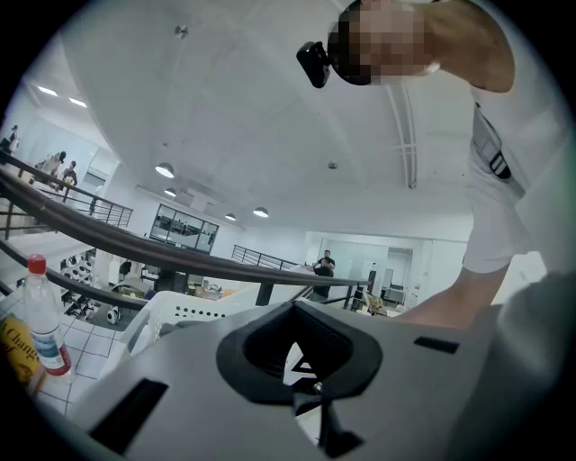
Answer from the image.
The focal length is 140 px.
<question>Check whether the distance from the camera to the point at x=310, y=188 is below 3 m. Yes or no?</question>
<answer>no</answer>
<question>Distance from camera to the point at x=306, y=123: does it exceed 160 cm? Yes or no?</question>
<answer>yes</answer>
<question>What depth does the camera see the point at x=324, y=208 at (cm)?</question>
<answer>around 408.7 cm</answer>
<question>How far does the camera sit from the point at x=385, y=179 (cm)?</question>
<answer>around 296.7 cm</answer>
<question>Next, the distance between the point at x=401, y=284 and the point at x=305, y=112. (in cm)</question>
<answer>around 662.5 cm</answer>
